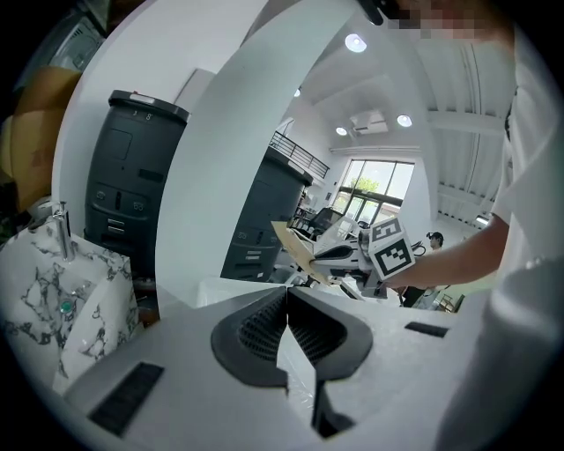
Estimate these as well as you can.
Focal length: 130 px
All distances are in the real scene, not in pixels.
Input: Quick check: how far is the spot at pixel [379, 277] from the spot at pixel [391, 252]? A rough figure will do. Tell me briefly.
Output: 5 cm or so.
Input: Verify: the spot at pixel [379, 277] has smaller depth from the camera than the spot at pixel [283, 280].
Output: yes
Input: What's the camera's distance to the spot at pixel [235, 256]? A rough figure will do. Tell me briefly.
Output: Looks like 73 cm.
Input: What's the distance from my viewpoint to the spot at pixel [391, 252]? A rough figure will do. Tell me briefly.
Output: About 17 cm.
